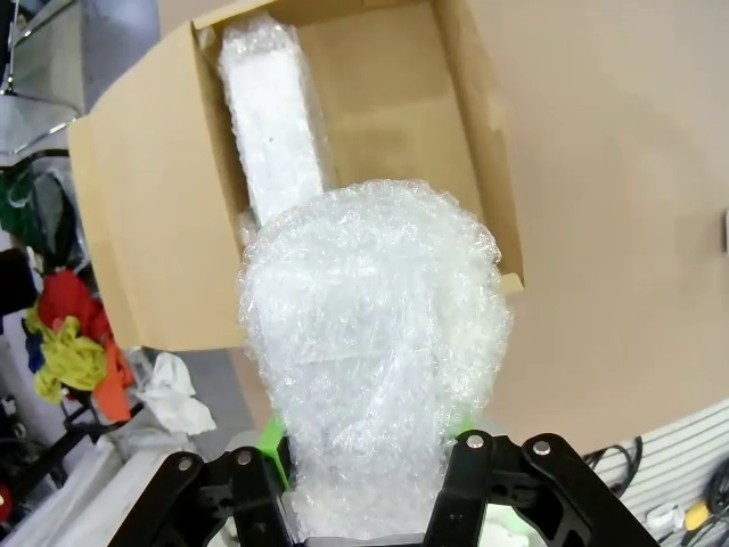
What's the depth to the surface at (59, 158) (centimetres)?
116.1cm
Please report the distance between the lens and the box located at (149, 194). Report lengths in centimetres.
28.4cm
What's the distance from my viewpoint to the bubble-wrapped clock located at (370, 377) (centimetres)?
10.6cm
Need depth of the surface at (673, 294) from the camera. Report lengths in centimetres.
34.1cm
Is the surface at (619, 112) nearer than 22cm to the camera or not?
no
